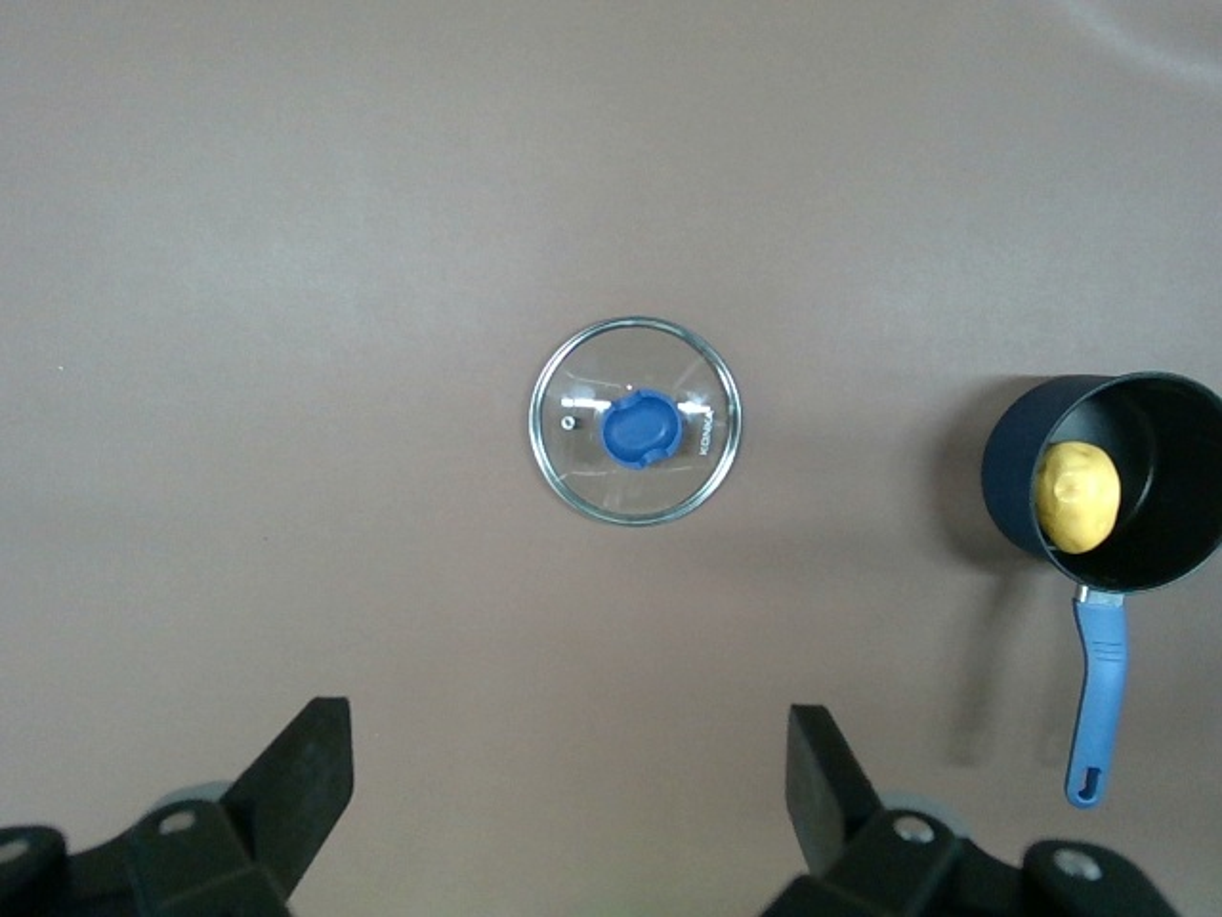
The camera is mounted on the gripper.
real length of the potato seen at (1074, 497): 87 mm
